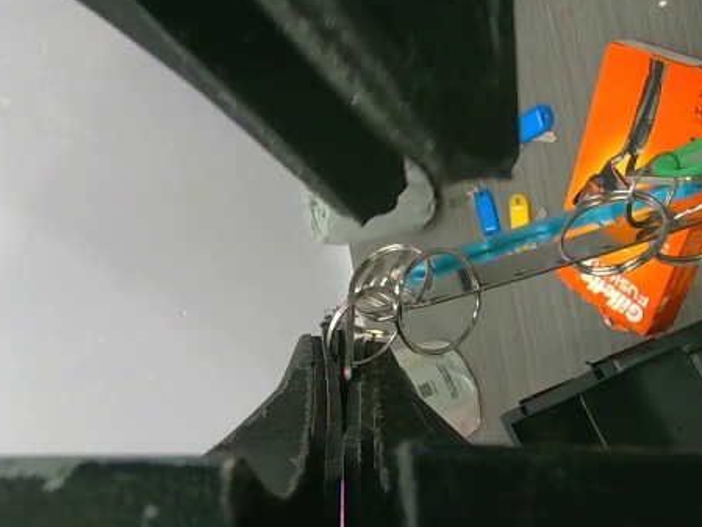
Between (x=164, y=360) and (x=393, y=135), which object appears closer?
(x=393, y=135)

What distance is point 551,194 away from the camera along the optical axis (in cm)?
49.5

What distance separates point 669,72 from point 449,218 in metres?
0.29

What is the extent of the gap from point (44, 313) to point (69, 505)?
0.76 meters

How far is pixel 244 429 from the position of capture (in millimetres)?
89

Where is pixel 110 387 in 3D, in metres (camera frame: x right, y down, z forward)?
(-0.287, 0.147, 0.732)

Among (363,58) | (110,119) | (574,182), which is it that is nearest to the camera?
(363,58)

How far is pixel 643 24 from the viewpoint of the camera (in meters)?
0.39

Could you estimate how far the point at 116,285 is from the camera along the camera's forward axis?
738mm

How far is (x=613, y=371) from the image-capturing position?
0.38m

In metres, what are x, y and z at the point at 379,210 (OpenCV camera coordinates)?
(0.005, -0.010, 0.119)

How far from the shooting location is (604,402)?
0.48 meters

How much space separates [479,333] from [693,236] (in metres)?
0.27

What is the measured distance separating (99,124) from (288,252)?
0.918 ft

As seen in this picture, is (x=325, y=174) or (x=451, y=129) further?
(x=325, y=174)

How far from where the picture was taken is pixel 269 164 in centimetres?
82.1

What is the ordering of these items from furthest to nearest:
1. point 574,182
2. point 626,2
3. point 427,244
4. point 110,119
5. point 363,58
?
point 110,119
point 427,244
point 574,182
point 626,2
point 363,58

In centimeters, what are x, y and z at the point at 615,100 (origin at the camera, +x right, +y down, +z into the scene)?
(17.4, -10.7, 39.9)

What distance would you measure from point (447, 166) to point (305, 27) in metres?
0.03

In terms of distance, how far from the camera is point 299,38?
82mm

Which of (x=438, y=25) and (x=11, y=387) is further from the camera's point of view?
(x=11, y=387)

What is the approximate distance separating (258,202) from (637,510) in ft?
2.62

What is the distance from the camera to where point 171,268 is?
2.511 ft
